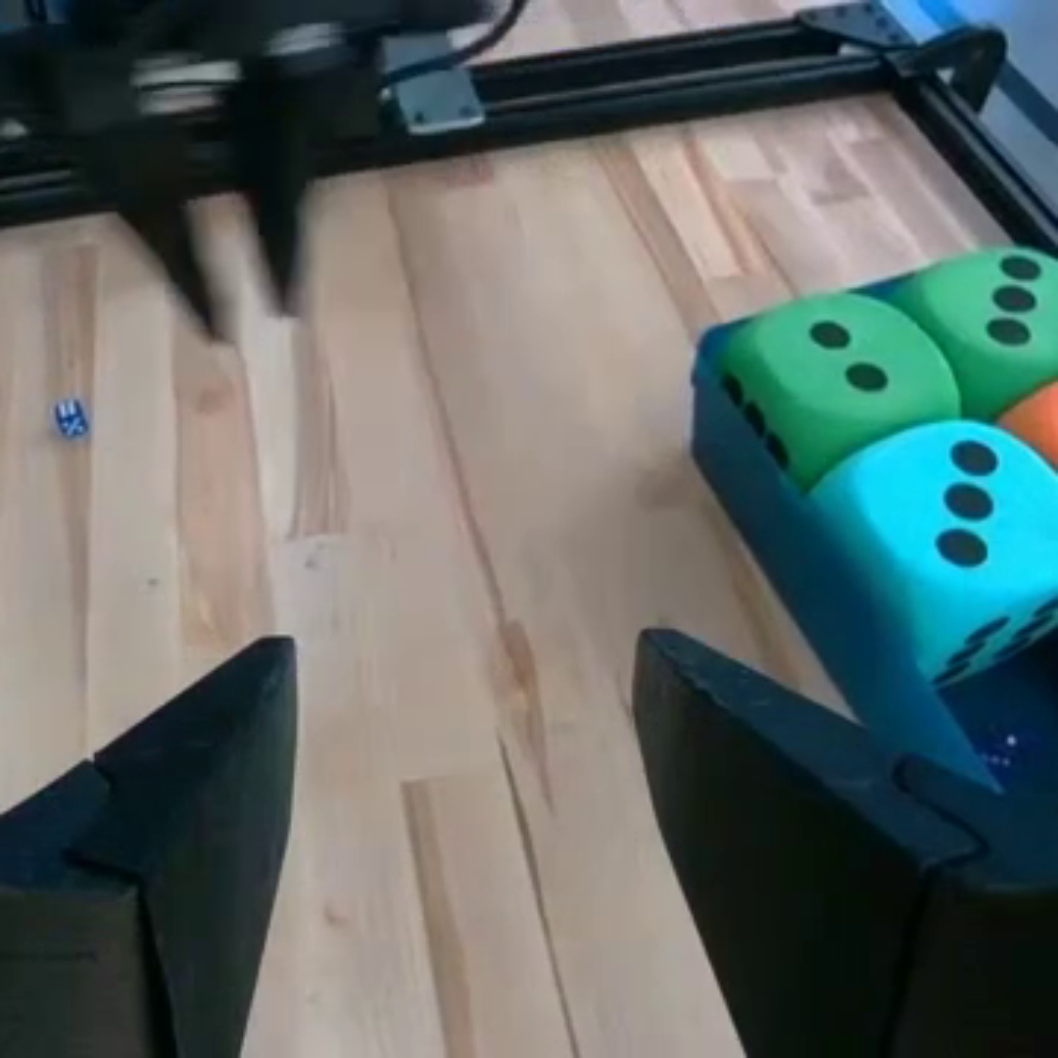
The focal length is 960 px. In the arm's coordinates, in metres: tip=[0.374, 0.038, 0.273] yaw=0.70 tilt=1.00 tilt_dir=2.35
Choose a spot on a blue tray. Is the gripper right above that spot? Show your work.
Blue tray: at (997, 730)
Spot straight below the gripper: (524, 1052)
Gap right in the image ≈ 0.199 m
Gap up in the image ≈ 0.110 m
Image right, in the arm's axes = (cos(yaw), sin(yaw)) = (cos(0.70), sin(0.70)) = (0.765, 0.644)
Image up, in the arm's axes = (-sin(yaw), cos(yaw)) = (-0.644, 0.765)
Move = gap right × image right + gap up × image up = 0.199 × (0.765, 0.644) + 0.110 × (-0.644, 0.765) = (0.081, 0.212) m
New position = tip + move = (0.374, 0.038) + (0.081, 0.212) = (0.455, 0.250) m
Distance to move = √(0.081² + 0.212²) = 0.227 m
Lined up (within 0.02 m)? 0.227 ≥ 0.02, so no
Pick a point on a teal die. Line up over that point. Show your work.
Teal die: at (950, 512)
Spot straight below the gripper: (524, 1052)
Gap right in the image ≈ 0.172 m
Gap up in the image ≈ 0.164 m
Image right, in the arm's axes = (cos(yaw), sin(yaw)) = (cos(0.70), sin(0.70)) = (0.765, 0.644)
Image up, in the arm's axes = (-sin(yaw), cos(yaw)) = (-0.644, 0.765)
Move = gap right × image right + gap up × image up = 0.172 × (0.765, 0.644) + 0.164 × (-0.644, 0.765) = (0.026, 0.236) m
New position = tip + move = (0.374, 0.038) + (0.026, 0.236) = (0.400, 0.274) m
Distance to move = √(0.026² + 0.236²) = 0.237 m
Lined up before moving (within 0.02 m)? 0.237 ≥ 0.02, so no
